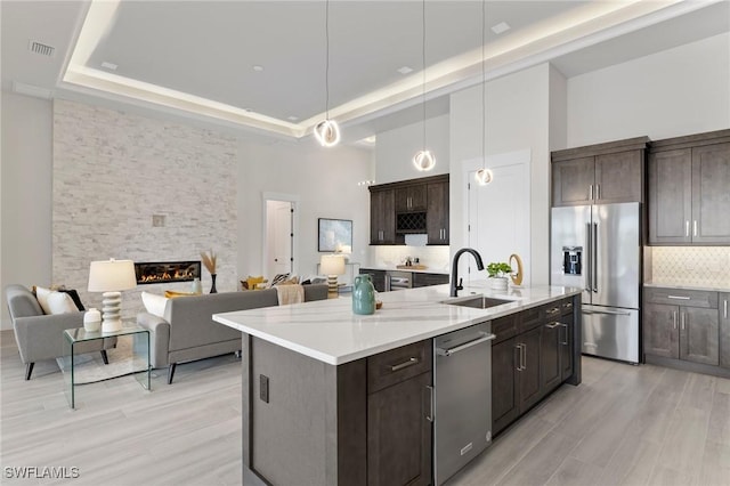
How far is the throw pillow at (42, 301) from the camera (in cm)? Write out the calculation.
Edges: (44, 288), (44, 314)
Actual span ≈ 29.0 cm
Span in the image = 314 − 288 = 26 px
Focal length ≈ 380 px
Distance = focal length × actual span / span in the image = 380 × 29.0 / 26 = 423.8 cm
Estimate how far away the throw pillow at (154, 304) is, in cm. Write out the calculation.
Edges: (140, 297), (166, 303)
Actual span ≈ 28.5 cm
Span in the image = √((166 − 140)² + (303 − 297)²) = 27 px
Distance = focal length × actual span / span in the image = 380 × 28.5 / 27 = 401.1 cm
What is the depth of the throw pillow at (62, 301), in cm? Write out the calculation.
Edges: (45, 300), (78, 310)
Actual span ≈ 37.1 cm
Span in the image = √((78 − 45)² + (310 − 300)²) = 34 px
Distance = focal length × actual span / span in the image = 380 × 37.1 / 34 = 414.6 cm
